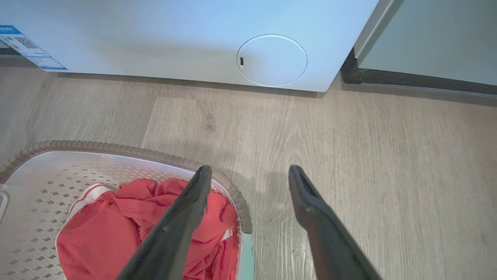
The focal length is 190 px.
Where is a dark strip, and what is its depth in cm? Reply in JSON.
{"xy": [419, 77], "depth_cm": 31.5}
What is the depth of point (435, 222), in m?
0.311
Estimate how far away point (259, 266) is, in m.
0.298
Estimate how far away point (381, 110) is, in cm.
38.5
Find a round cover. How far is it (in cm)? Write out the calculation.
Location: (271, 60)
Edge pixels: (237, 60), (306, 60)
Size in pixels = 306 - 237 = 69 px
Real size ≈ 10.7 cm
Distance from the camera = focal length × real size / size in pixels = 190 × 10.7 / 69 = 29.5 cm
